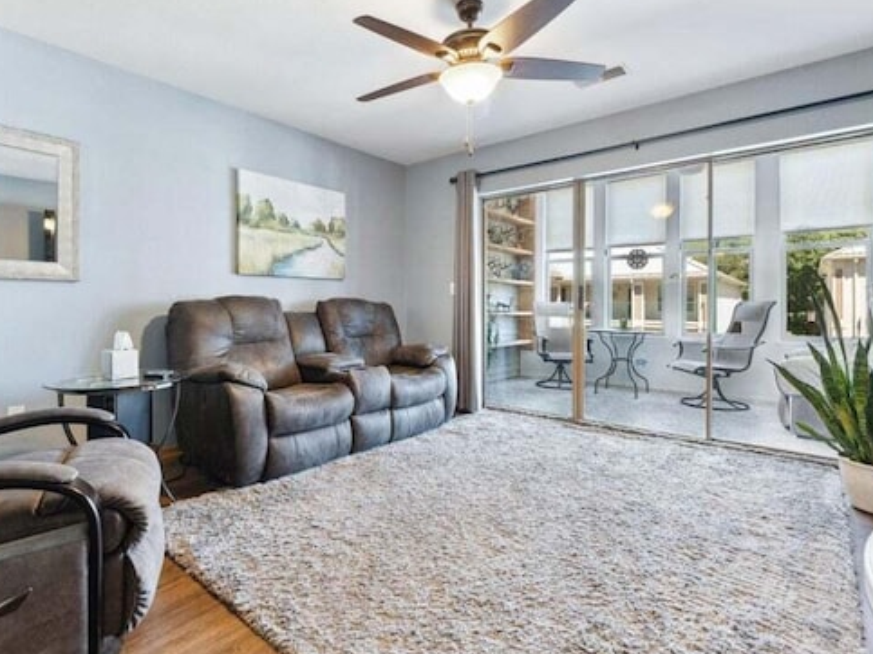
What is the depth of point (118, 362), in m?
2.668
